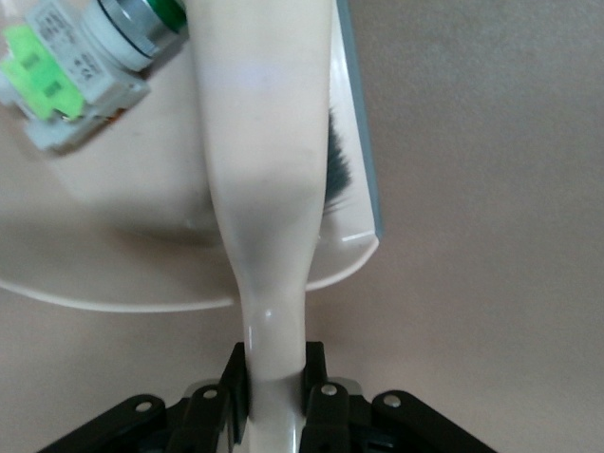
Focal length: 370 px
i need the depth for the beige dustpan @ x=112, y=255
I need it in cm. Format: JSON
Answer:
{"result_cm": 17.0}
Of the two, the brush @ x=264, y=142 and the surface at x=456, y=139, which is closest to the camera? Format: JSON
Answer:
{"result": "brush @ x=264, y=142"}
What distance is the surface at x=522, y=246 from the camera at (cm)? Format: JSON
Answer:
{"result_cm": 16.4}
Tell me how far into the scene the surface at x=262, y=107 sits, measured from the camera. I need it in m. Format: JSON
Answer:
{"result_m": 0.112}
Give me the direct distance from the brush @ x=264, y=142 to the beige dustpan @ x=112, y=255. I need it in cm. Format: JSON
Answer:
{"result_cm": 10.3}
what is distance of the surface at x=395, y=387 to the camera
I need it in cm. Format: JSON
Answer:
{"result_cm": 19.2}
